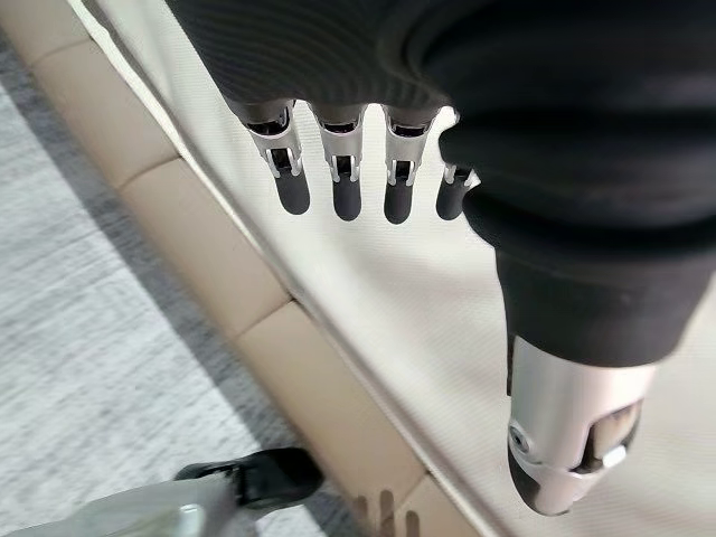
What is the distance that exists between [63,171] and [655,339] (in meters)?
0.853

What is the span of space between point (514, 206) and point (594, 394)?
4.2 centimetres

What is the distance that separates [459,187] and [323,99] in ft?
0.318

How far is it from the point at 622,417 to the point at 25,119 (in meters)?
0.938

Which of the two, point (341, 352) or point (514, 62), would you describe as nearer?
point (514, 62)

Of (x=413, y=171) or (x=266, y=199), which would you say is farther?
(x=266, y=199)

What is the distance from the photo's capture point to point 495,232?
6.4 cm

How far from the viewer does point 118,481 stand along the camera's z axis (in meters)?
0.521

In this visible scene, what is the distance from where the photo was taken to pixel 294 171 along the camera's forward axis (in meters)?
0.157

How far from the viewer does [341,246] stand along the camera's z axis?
0.384m

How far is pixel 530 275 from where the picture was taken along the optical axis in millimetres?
65

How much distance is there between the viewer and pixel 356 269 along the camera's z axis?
0.381 metres

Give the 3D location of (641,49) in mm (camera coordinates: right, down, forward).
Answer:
(31, -27, 39)

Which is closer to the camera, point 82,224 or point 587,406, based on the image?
point 587,406

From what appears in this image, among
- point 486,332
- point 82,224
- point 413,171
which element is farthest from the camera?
point 82,224

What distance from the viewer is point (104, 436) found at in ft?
1.757

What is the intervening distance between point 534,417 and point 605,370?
0.022 metres

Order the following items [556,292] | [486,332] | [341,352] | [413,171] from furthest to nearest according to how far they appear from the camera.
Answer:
[341,352] > [486,332] > [413,171] > [556,292]

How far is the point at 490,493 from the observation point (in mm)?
353

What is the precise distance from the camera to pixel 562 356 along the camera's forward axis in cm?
7.0

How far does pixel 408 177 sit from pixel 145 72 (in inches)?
21.77

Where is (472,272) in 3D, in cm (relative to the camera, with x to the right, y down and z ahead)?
(9.4, -1.4, 30.9)

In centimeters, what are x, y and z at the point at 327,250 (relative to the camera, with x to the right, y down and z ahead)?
(-4.4, -4.4, 39.9)
